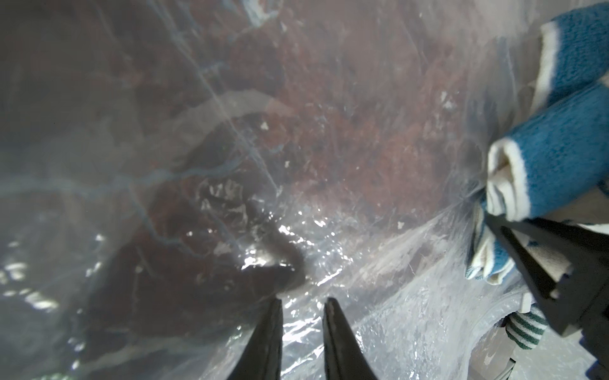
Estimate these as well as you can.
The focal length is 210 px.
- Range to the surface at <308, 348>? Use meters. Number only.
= 0.115
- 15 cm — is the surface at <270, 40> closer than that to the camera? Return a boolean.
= true
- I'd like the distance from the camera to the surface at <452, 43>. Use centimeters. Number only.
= 10.9
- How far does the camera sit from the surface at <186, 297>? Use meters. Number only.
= 0.075
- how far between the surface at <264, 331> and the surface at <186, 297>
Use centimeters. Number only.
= 3.0
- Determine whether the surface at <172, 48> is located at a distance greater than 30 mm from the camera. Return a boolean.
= true
